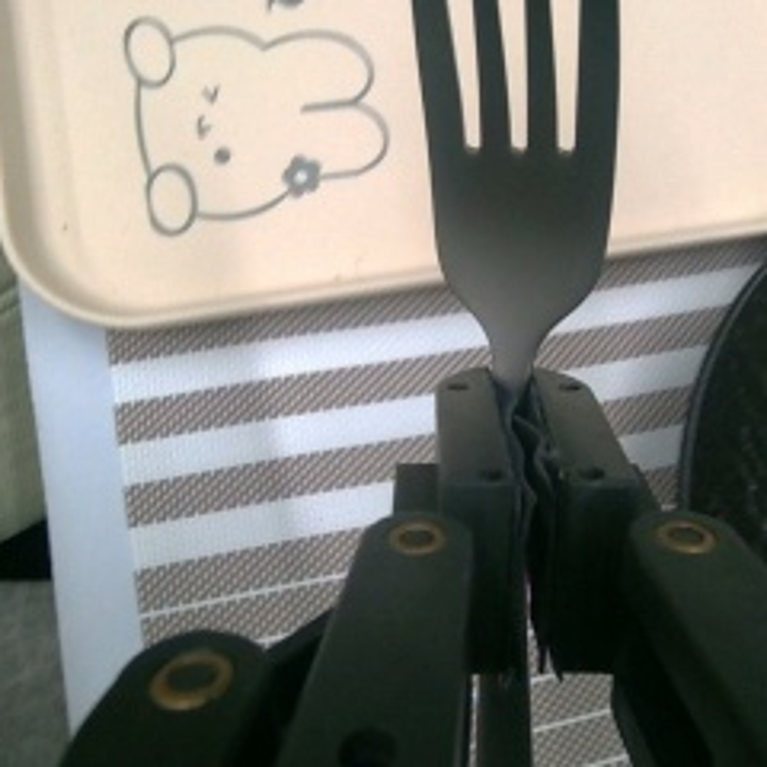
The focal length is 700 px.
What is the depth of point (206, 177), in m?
0.201
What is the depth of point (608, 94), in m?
0.097
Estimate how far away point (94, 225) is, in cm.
19.5
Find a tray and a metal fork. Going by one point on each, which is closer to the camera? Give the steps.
Tray: at (209, 161), depth ≈ 20.2 cm
Metal fork: at (519, 199), depth ≈ 9.7 cm
Comparison: 9.7 < 20.2
Closer: metal fork
